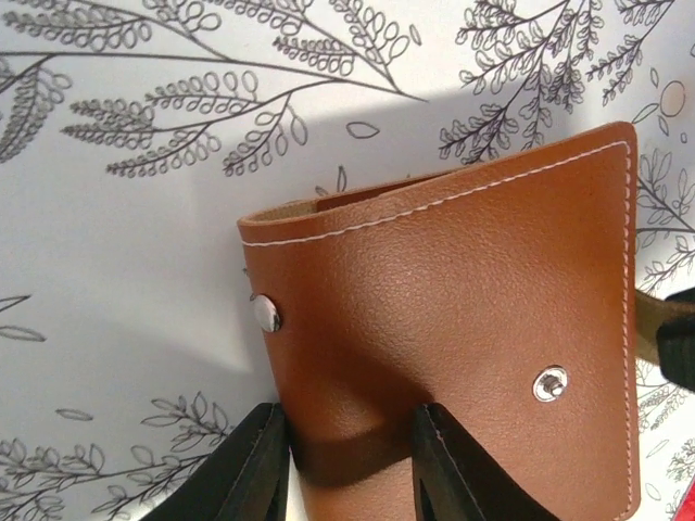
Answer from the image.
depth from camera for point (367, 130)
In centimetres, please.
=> 8.9 cm
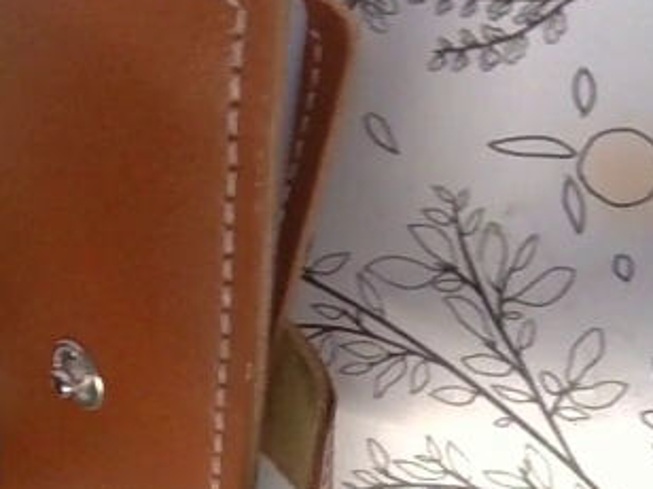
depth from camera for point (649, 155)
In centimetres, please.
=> 10.0 cm
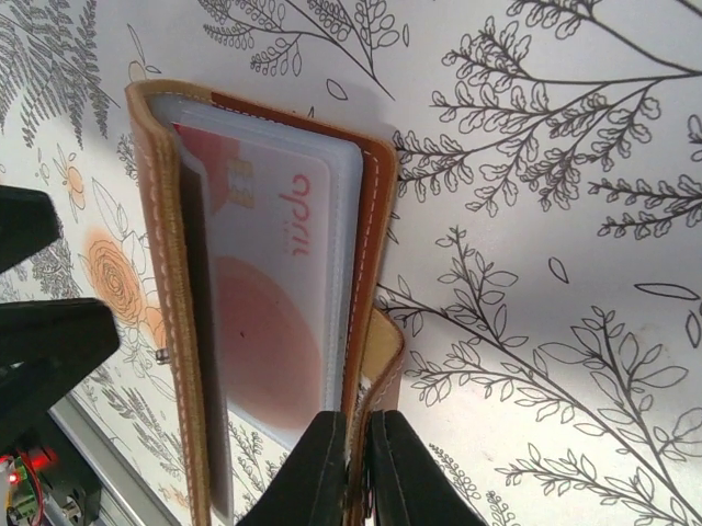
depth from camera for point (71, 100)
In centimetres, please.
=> 17.0 cm
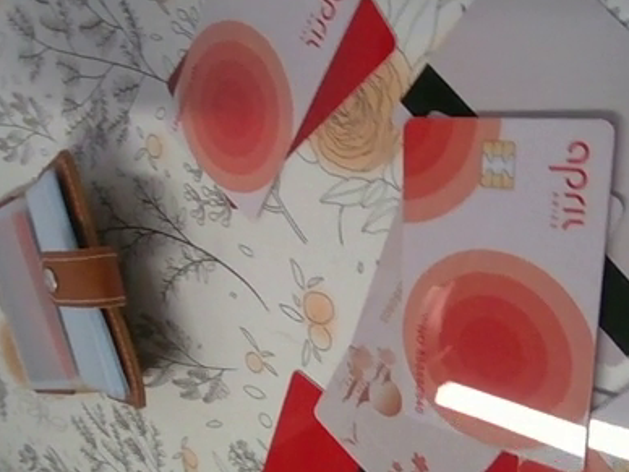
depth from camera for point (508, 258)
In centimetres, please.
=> 17.4 cm
